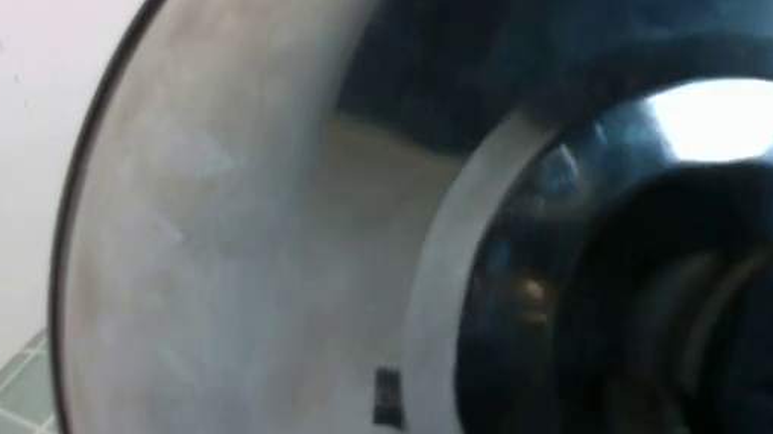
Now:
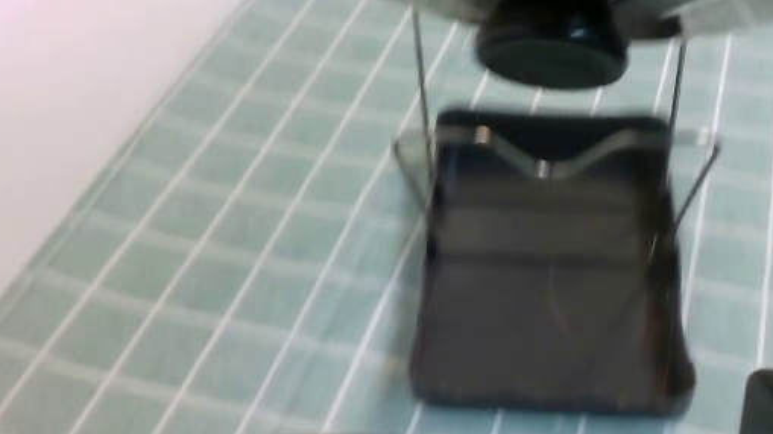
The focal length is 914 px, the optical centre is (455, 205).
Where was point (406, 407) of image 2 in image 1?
out of view
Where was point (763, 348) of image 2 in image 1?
out of view
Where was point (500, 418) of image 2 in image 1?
out of view
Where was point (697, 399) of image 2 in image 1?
out of view
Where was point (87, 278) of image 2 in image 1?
out of view
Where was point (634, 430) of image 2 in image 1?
out of view
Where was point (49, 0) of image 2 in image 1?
out of view
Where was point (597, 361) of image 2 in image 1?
out of view
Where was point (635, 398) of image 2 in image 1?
out of view
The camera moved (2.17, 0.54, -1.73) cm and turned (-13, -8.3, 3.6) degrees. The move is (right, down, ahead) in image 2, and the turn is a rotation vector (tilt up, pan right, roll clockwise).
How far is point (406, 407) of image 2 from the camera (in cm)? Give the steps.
Match in image 1: out of view, so can't triangulate
Depth by eye ≈ 48.3 cm
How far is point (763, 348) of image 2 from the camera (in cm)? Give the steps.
Match in image 1: out of view, so can't triangulate
Depth by eye ≈ 50.1 cm
